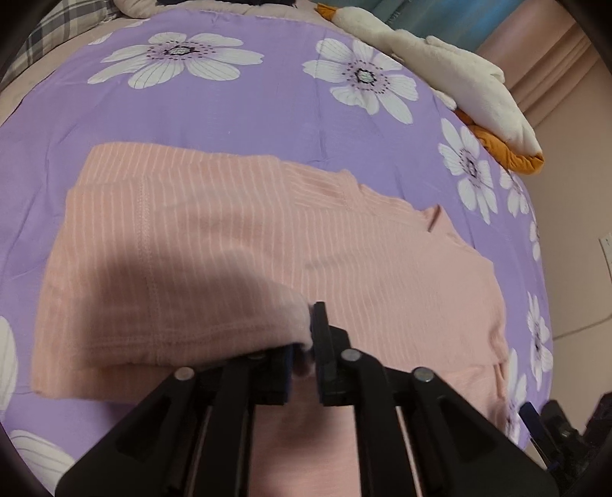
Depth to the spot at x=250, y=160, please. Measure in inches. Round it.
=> 6 in
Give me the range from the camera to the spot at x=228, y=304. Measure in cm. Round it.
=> 9 cm
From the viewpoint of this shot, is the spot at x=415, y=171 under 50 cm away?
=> yes
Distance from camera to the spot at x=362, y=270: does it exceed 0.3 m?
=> no
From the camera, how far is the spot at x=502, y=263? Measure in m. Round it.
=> 0.33 m
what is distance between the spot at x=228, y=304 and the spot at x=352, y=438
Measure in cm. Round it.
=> 11 cm
